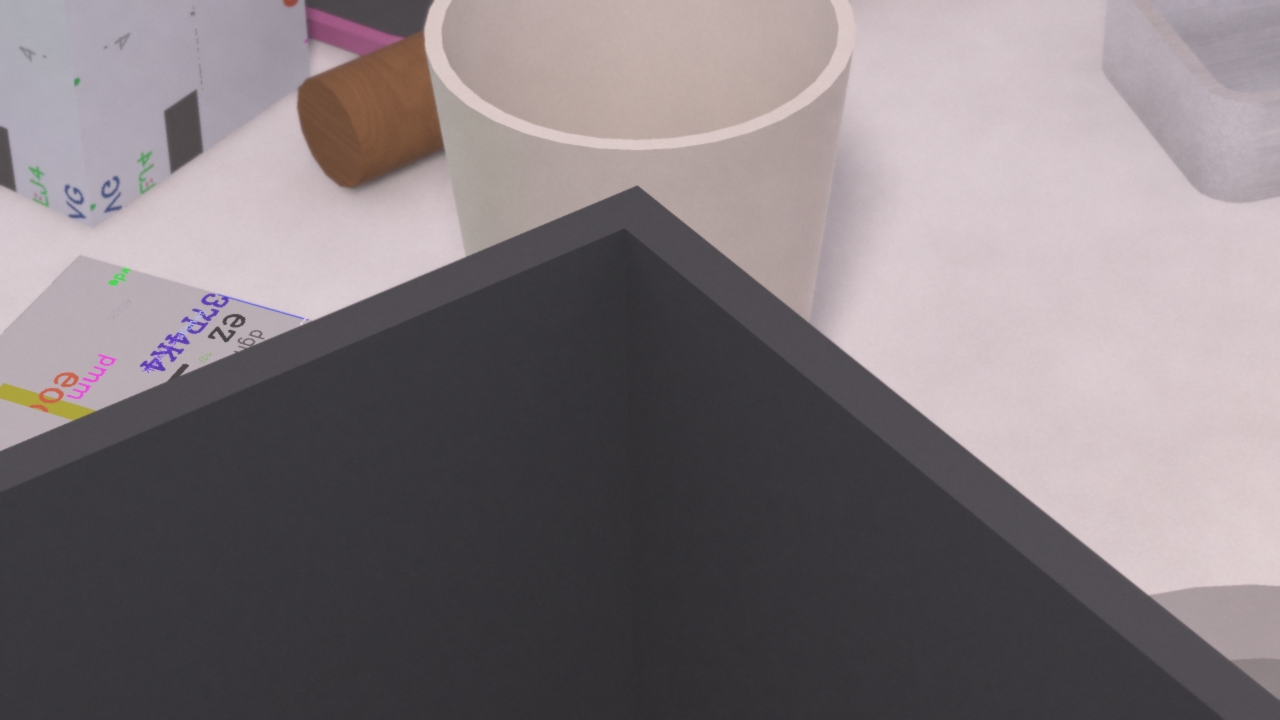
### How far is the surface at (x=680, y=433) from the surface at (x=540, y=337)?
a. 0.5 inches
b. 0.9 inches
b. 0.9 inches

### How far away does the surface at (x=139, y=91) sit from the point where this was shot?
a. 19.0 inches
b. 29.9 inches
b. 29.9 inches

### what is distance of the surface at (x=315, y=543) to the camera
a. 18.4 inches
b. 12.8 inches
a. 18.4 inches

